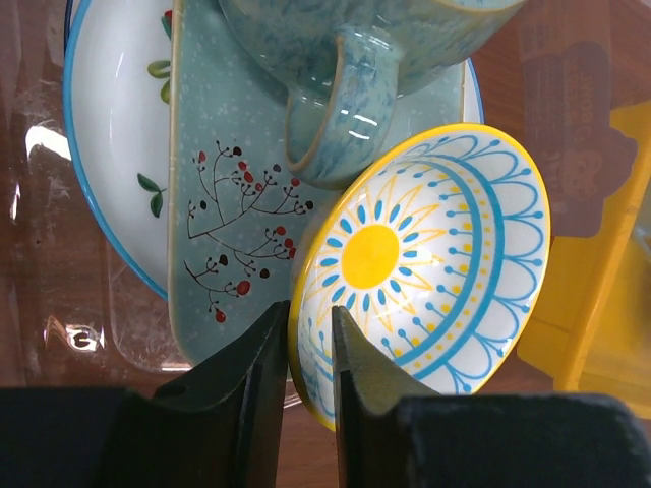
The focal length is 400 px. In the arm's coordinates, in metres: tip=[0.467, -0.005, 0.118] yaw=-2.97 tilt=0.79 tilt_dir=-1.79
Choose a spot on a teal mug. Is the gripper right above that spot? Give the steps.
Teal mug: pixel (347, 56)
Where the gripper would land: (285, 291)
Error right in the picture: about -0.001 m
Error up in the picture: about 0.080 m
Picture right, in the arm's axes = (cos(yaw), sin(yaw)) = (cos(-2.97), sin(-2.97)) = (-0.985, -0.171)
Picture up, in the arm's axes = (-sin(yaw), cos(yaw)) = (0.171, -0.985)
Move = error right * picture right + error up * picture up = -0.001 * (-0.985, -0.171) + 0.080 * (0.171, -0.985) = (0.015, -0.079) m
New position = tip + move = (0.467, -0.005) + (0.015, -0.079) = (0.482, -0.084) m
Distance to move = sqrt(0.015^2 + (-0.079)^2) = 0.080 m
Lined up (within 0.02 m)? 0.080 >= 0.02, so no
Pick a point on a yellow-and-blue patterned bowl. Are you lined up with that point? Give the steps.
Yellow-and-blue patterned bowl: pixel (432, 248)
Where the gripper would land: (285, 291)
Error right in the picture: about 0.068 m
Error up in the picture: about 0.020 m
Picture right, in the arm's axes = (cos(yaw), sin(yaw)) = (cos(-2.97), sin(-2.97)) = (-0.985, -0.171)
Picture up, in the arm's axes = (-sin(yaw), cos(yaw)) = (0.171, -0.985)
Move = error right * picture right + error up * picture up = 0.068 * (-0.985, -0.171) + 0.020 * (0.171, -0.985) = (-0.064, -0.031) m
New position = tip + move = (0.467, -0.005) + (-0.064, -0.031) = (0.403, -0.036) m
Distance to move = sqrt((-0.064)^2 + (-0.031)^2) = 0.071 m
Lined up (within 0.02 m)? 0.071 >= 0.02, so no
